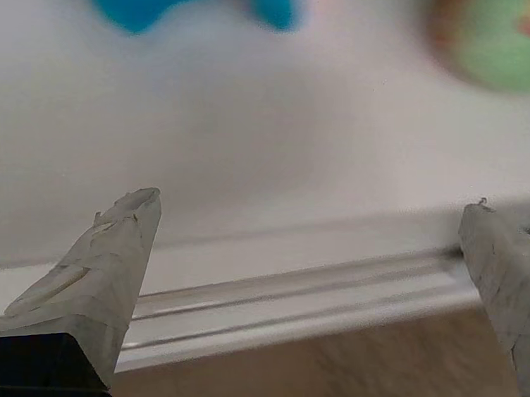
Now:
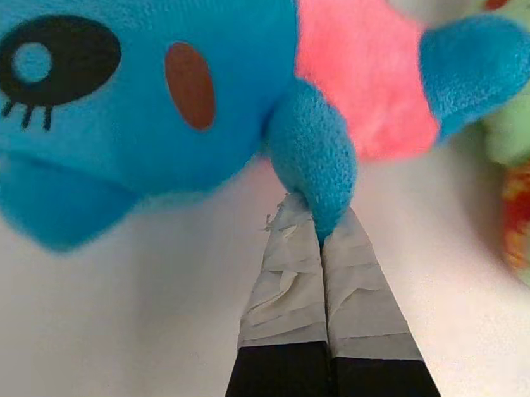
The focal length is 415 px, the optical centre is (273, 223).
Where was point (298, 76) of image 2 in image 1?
out of view
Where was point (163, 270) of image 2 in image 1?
[179, 66]
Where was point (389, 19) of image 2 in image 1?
out of view
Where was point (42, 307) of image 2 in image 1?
[89, 87]
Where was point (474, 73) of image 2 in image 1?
out of view
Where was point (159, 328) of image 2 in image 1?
[178, 105]
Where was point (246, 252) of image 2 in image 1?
[243, 58]
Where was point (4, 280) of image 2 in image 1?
[58, 68]
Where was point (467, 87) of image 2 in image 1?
out of view
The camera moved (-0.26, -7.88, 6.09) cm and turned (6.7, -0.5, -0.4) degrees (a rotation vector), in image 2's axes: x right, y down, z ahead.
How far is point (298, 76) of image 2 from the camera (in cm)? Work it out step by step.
Same point in image 1: out of view, so can't triangulate
Depth by eye ≈ 13.4 cm
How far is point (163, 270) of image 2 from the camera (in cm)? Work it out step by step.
Same point in image 1: (179, 66)
Lens distortion: small
With the camera's turn undone = (179, 66) rotated by (-6.7, 0.5, 0.4) degrees = (187, 119)
Shift in y = 119 - 270 = -151 px
Pixels from centre = 119 - 223 = -104 px
Depth = (focal length × move down - pixels from centre × move ahead) / shift = (415 × (-7.88) - (-104) × 6.09) / (-151) = (-3270.2 - (-633.36)) / (-151) = -2636.84 / (-151) = 17.5 cm
